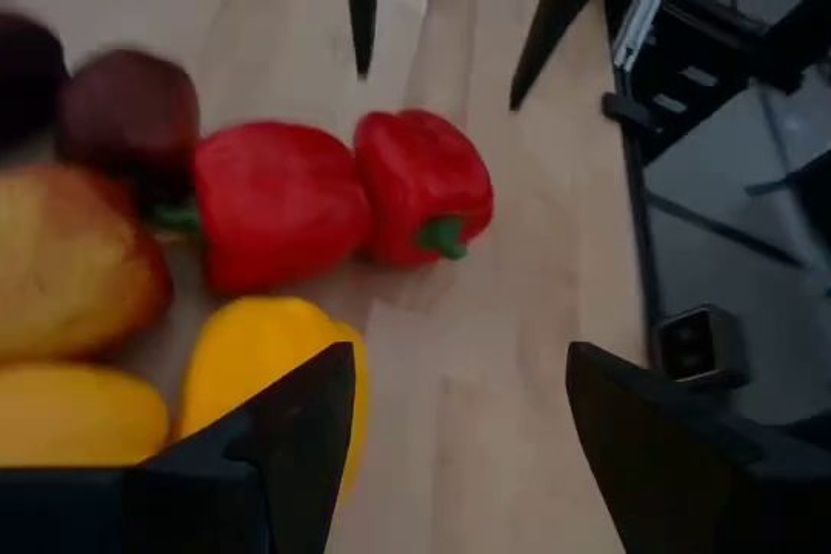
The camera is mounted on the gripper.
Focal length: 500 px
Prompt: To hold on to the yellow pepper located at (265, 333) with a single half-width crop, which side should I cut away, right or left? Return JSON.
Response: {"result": "right"}

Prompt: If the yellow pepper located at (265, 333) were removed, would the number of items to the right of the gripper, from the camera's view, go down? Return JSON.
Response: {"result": "no"}

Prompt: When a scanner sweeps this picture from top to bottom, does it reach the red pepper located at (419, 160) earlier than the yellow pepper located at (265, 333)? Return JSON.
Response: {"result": "yes"}

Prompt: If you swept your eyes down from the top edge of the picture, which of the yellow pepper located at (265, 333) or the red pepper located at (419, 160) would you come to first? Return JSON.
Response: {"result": "the red pepper"}

